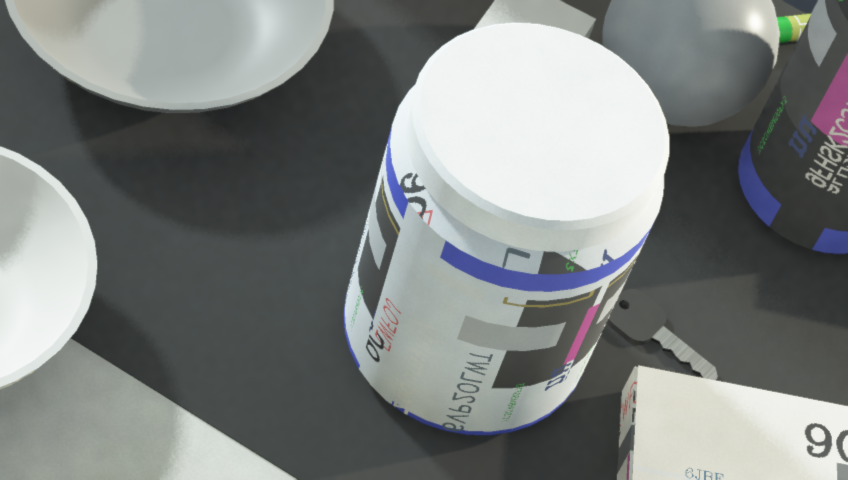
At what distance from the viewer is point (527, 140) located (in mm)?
582

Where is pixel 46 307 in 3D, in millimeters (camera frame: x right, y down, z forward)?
(-125, 22, 649)

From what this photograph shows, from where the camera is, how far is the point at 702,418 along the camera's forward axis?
662 mm

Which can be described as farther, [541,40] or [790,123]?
[790,123]

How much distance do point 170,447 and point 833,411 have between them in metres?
0.227

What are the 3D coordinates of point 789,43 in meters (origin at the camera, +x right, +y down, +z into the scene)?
(0.149, -0.080, 0.799)

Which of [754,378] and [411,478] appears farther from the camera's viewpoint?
[754,378]

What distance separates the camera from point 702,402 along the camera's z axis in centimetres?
66.6

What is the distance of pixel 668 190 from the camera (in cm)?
74.1

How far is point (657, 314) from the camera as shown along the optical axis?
2.306ft

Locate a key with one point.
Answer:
(651, 327)

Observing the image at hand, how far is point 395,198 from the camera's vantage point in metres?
0.595

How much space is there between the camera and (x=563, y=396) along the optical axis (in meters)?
0.662

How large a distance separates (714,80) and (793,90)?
0.033 m

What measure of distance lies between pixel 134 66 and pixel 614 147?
217 millimetres

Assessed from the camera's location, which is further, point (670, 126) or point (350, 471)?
point (670, 126)

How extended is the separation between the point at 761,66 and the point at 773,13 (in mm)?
22

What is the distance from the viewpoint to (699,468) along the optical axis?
65.1 cm
